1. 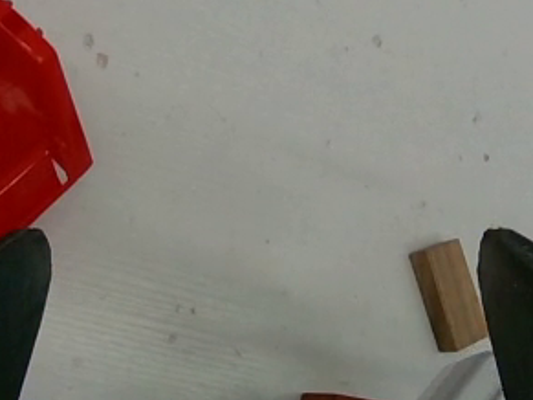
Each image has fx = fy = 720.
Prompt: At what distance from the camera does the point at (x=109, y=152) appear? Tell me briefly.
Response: The point at (x=109, y=152) sits 0.340 m from the camera.

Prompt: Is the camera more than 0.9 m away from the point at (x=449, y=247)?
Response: no

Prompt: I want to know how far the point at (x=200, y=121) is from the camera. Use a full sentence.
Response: The distance between the lens and the point at (x=200, y=121) is 0.369 m.

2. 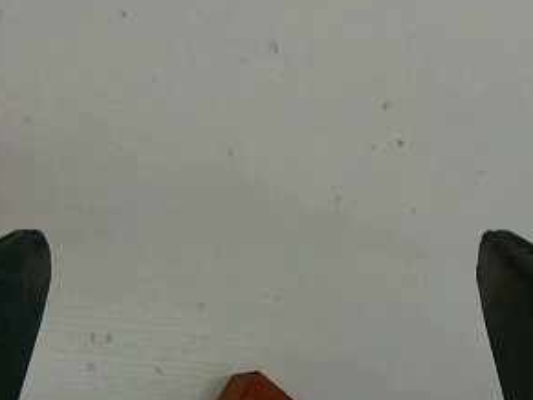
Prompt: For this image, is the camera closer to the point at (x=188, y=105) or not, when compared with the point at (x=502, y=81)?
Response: yes

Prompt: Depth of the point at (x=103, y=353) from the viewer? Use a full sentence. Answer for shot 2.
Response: The camera is separated from the point at (x=103, y=353) by 0.362 m.

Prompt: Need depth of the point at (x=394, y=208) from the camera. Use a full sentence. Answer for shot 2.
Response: The image puts the point at (x=394, y=208) at a depth of 0.473 m.

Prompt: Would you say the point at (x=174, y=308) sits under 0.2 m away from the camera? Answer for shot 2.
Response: no

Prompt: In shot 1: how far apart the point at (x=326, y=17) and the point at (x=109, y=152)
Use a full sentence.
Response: The distance from the point at (x=326, y=17) to the point at (x=109, y=152) is 0.167 m.

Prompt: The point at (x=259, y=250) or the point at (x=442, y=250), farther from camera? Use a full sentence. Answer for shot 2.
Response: Of the point at (x=259, y=250) and the point at (x=442, y=250), the camera is farther from the point at (x=442, y=250).

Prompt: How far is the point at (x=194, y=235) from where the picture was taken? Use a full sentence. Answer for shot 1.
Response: Along the camera's viewing axis, the point at (x=194, y=235) is 0.353 m out.

